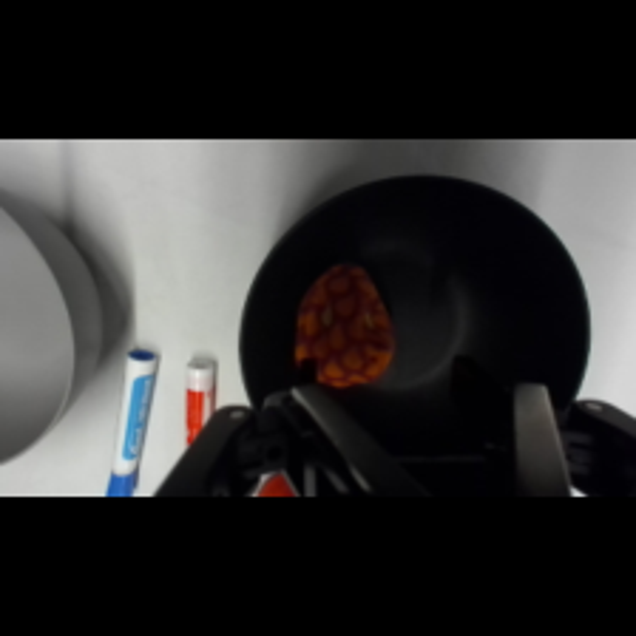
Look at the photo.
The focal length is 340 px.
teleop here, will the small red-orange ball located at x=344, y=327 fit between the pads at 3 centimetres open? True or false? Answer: false
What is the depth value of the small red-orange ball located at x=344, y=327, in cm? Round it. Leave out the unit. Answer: 20
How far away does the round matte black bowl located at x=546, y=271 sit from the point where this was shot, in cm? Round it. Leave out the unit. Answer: 17
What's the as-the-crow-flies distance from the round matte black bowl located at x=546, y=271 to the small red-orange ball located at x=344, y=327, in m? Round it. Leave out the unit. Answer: 0.11
